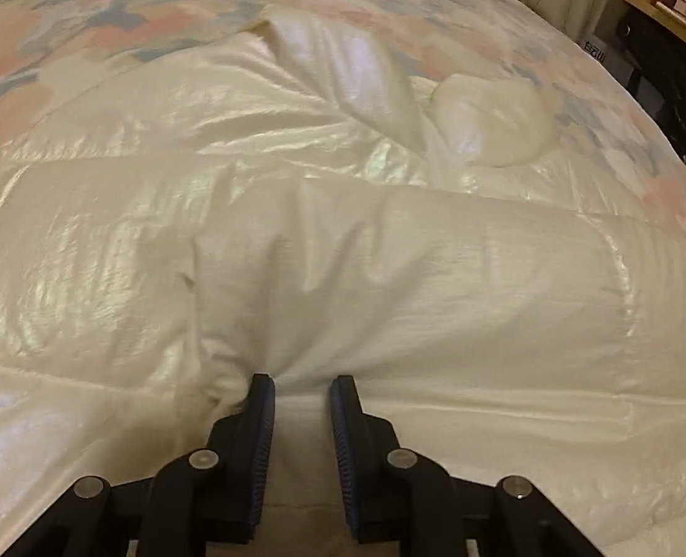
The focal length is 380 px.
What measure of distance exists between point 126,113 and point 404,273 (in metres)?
0.20

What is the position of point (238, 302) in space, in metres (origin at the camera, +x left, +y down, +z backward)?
(0.041, 0.010, -0.149)

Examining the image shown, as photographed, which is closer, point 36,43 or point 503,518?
point 503,518

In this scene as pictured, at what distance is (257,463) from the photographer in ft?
0.28

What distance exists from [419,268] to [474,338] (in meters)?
0.04

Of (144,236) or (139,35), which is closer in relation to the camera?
(144,236)

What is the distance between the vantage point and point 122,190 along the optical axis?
0.17 m

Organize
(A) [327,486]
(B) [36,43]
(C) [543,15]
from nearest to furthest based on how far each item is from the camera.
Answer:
(A) [327,486] < (B) [36,43] < (C) [543,15]

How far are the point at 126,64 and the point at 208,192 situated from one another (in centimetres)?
21.9

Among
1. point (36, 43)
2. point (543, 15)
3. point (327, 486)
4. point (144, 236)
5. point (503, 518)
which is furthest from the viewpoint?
point (543, 15)

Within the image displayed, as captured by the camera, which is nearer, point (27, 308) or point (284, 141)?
point (27, 308)

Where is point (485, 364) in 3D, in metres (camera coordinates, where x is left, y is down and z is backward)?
(-0.066, 0.038, -0.165)

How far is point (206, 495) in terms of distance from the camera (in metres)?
0.07

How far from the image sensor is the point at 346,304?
0.16m

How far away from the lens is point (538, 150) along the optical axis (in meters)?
0.26

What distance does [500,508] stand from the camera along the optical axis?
0.223 ft

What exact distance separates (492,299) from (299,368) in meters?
0.10

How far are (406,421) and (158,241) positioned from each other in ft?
0.44

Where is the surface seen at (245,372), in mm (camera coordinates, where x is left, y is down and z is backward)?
(36, 35, -138)

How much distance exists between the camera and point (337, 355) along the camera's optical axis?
0.15 m

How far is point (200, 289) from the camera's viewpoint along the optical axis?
0.15 metres

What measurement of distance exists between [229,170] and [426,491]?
6.95 inches

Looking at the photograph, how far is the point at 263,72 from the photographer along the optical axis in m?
0.23
